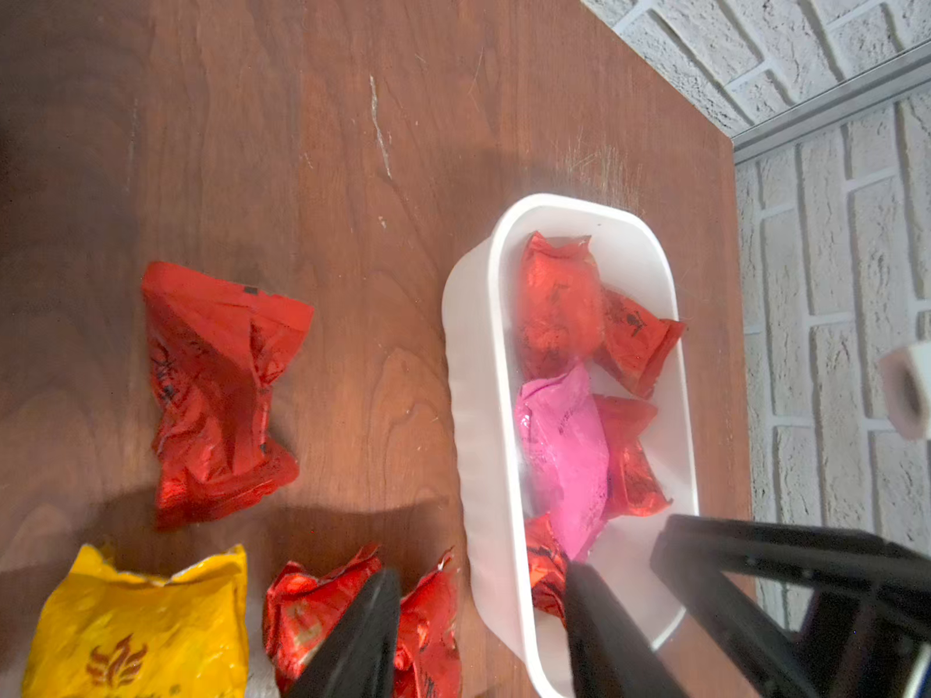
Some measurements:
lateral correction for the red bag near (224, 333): Left
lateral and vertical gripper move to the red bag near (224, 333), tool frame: Left: 9.3 centimetres, up: 3.3 centimetres
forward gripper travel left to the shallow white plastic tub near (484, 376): 10.7 centimetres
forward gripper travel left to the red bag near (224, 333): 6.6 centimetres
